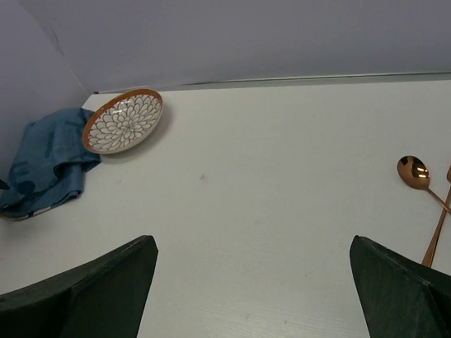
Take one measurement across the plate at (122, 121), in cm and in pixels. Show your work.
True size ~ 20.6 cm
Edge pixels: (85, 147), (162, 97)
Apparent size = sqrt((162 - 85)**2 + (147 - 97)**2) = 92 px
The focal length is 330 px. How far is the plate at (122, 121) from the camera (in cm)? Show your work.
Depth = focal length * true size / apparent size = 330 * 20.6 / 92 = 73.9 cm
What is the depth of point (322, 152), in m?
0.56
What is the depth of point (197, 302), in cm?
46.5
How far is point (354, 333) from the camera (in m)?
0.39
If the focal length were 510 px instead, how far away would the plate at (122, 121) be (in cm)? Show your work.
Depth = focal length * true size / apparent size = 510 * 20.6 / 92 = 114.2 cm
